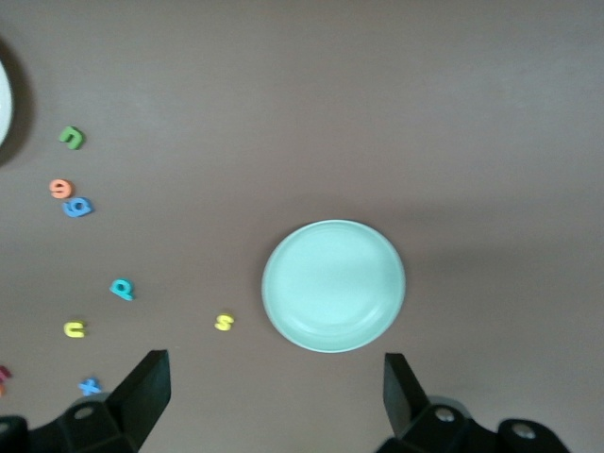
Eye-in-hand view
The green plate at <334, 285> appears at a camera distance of 53.2 cm.
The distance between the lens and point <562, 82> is 48.2 cm.
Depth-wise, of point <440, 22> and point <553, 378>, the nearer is point <440, 22>.
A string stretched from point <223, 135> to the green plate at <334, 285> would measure 26.1 cm.
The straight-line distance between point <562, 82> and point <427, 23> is 20.0 cm.
